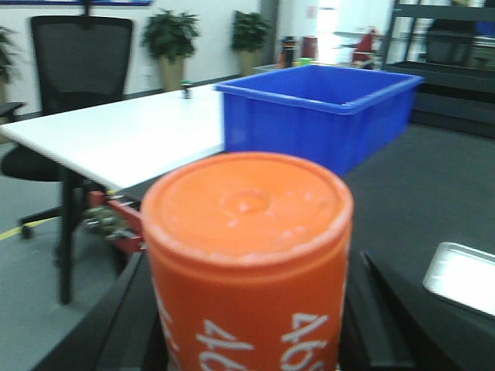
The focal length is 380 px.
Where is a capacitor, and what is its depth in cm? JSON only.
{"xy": [247, 256], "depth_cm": 6.6}
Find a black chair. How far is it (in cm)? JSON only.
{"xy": [73, 69], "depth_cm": 185.6}
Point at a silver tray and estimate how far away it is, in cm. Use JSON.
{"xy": [464, 279], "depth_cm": 55.2}
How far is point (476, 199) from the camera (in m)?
0.776
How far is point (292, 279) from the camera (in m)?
0.066
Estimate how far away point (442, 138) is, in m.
1.113
